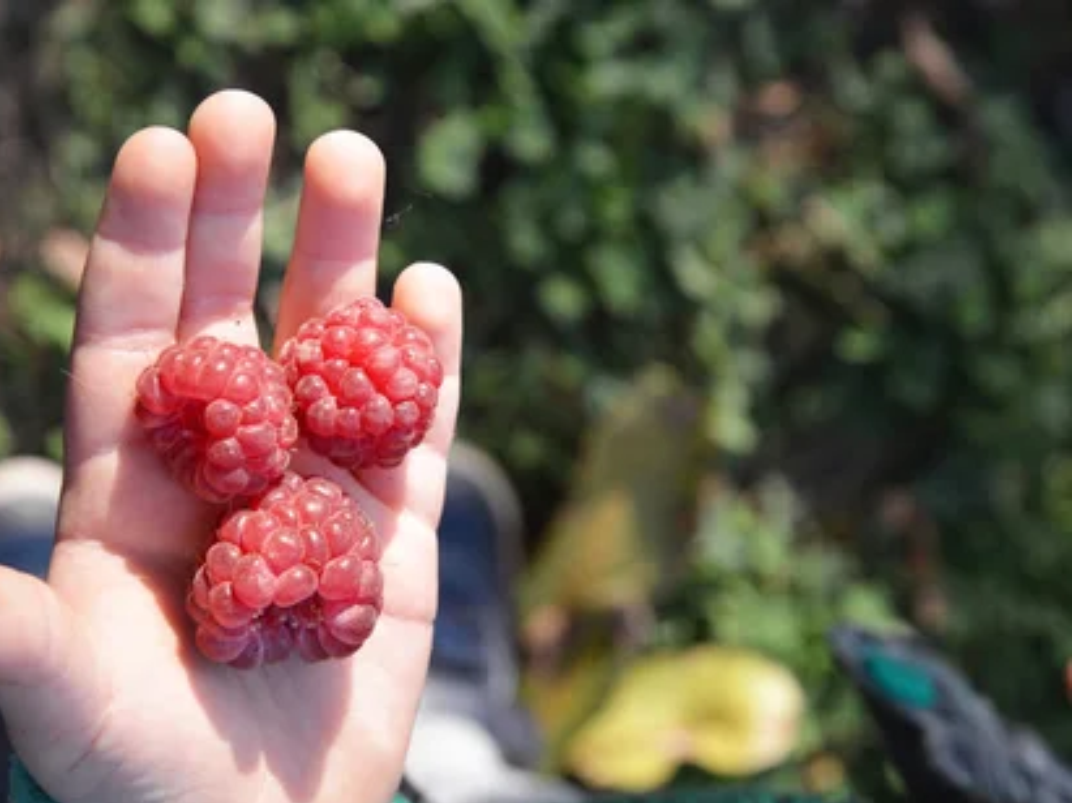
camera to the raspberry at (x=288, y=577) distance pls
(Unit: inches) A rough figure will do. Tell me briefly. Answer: About 12 inches from the camera.
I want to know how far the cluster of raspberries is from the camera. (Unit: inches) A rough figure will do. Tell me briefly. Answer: 12 inches or so.
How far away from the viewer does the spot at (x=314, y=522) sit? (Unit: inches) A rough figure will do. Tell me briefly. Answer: The spot at (x=314, y=522) sits about 12 inches away.
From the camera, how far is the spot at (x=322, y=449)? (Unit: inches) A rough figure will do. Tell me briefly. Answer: The spot at (x=322, y=449) sits about 13 inches away.
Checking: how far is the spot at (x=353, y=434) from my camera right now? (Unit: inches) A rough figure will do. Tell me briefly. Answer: It's about 13 inches away.
